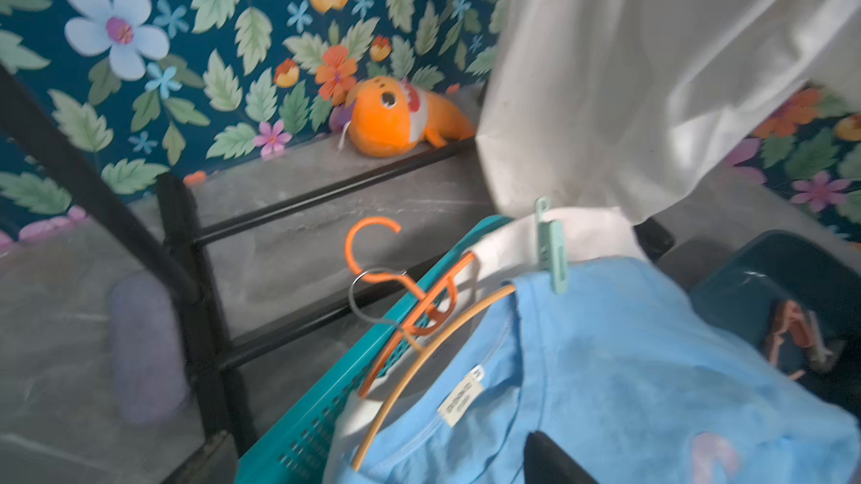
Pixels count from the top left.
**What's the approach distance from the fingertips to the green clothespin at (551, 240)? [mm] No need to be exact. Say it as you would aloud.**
One hundred eighty-six millimetres

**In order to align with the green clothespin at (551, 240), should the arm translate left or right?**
Right

